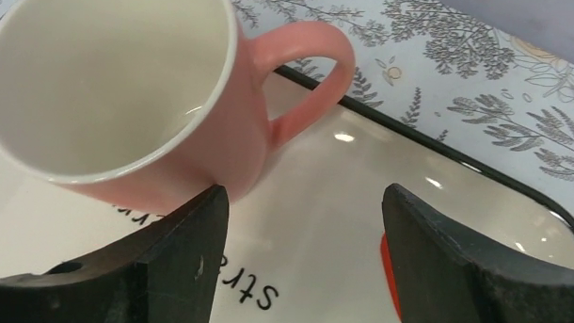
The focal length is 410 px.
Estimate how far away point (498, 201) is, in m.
0.196
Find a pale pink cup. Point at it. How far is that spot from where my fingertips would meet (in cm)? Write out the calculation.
Where the fingertips would meet: at (304, 193), depth ≈ 14.9 cm
Pale pink cup: at (124, 68), depth ≈ 16.3 cm
Forward = object depth - fingertip depth = 16.3 - 14.9 = 1.4 cm
Right of the fingertips ≈ -7.3 cm
Down from the fingertips ≈ -4.8 cm
Total distance = sqrt(forward^2 + right^2 + down^2) = sqrt(1.4^2 + (-7.3)^2 + (-4.8)^2) = 8.8 cm
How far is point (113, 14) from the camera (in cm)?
14.6
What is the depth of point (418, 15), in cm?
24.1
